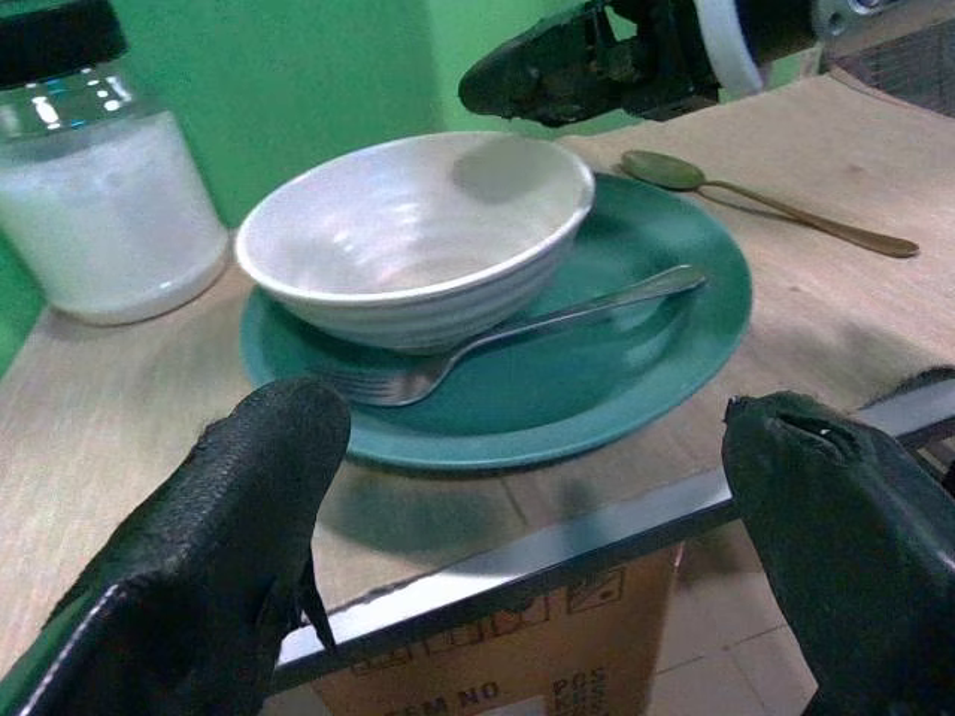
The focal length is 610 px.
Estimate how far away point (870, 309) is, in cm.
28.0
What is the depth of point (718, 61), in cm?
18.9
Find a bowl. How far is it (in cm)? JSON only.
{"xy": [406, 245], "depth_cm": 32.2}
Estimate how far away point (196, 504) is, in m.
0.063
